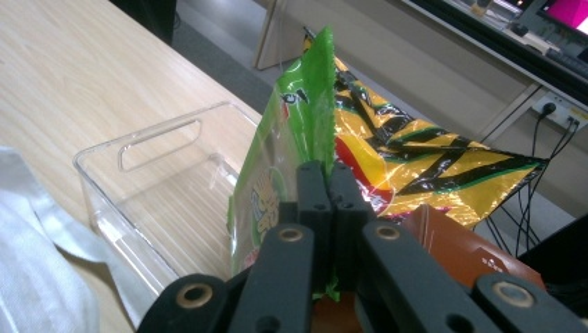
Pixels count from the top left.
What's the distance from my viewpoint to the spot at pixel (168, 52)?
Answer:
about 468 mm
Tell me how much more distant the spot at pixel (524, 261) is than the spot at pixel (529, 67).
Answer:
about 356 mm
So how far away from us is the spot at pixel (542, 42) in this picture?
Answer:
about 1283 mm
